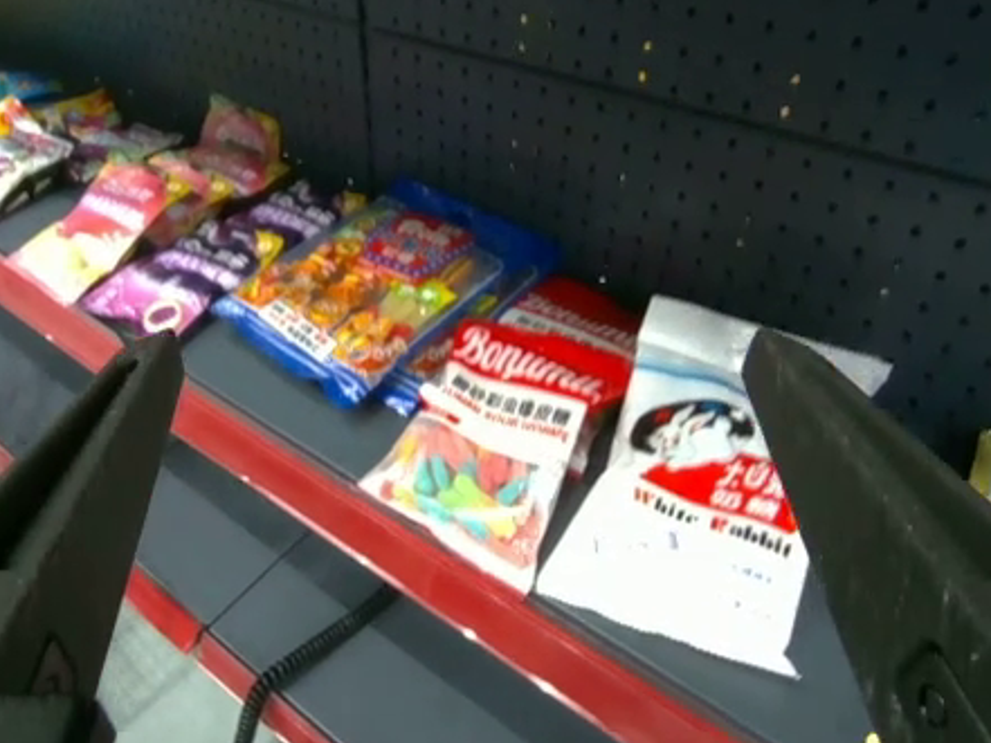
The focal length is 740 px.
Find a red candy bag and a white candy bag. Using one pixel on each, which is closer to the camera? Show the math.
Red candy bag: pixel (466, 474), depth ~ 47.2 cm
White candy bag: pixel (682, 560), depth ~ 41.7 cm
Depths: 41.7 < 47.2
Closer to the camera: white candy bag
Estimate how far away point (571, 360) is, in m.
0.50
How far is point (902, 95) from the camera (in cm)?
43.1
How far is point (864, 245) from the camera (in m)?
0.49
